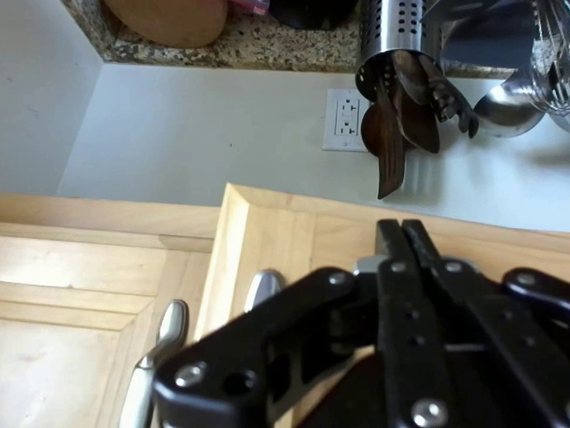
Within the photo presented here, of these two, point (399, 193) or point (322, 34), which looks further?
point (322, 34)

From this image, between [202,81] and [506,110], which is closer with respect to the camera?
[506,110]

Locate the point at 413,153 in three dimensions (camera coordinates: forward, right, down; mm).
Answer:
(615, 186, -88)

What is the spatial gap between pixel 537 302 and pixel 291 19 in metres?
0.683

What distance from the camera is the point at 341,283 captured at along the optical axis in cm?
11.8

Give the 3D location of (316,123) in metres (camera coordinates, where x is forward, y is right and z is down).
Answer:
(0.665, 0.049, -0.139)

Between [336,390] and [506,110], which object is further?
[506,110]

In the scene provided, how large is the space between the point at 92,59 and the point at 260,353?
0.760m

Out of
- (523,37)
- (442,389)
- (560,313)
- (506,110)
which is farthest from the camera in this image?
(506,110)

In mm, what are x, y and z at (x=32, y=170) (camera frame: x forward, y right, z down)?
(633, -344, -60)

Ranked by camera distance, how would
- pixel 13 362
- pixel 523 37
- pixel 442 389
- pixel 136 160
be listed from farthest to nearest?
pixel 136 160 → pixel 523 37 → pixel 13 362 → pixel 442 389

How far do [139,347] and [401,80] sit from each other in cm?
41.4

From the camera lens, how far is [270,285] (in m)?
0.175

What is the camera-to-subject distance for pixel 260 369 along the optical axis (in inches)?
3.49

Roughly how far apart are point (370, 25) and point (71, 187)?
495mm

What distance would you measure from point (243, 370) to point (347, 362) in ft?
0.151

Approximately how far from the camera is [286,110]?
68.0 centimetres

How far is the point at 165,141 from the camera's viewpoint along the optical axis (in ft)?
2.268

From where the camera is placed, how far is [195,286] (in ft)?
0.786

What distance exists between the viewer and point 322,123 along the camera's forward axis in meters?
0.662

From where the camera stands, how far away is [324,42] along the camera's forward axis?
70.0 cm

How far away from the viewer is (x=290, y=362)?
10.6 centimetres

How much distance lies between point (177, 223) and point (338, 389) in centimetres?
20.5
